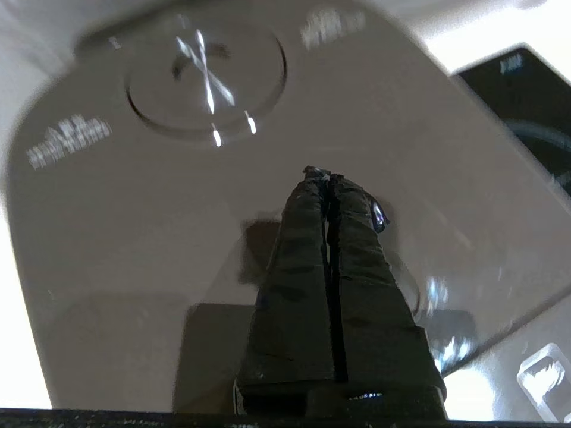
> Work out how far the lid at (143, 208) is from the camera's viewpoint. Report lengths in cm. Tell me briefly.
Maybe 18.5 cm.
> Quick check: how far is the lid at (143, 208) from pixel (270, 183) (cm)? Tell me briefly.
Around 6.2 cm, point to point.
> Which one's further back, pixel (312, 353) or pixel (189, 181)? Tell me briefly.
The farther one is pixel (189, 181).
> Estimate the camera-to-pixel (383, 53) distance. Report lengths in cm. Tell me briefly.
21.5 cm, roughly.
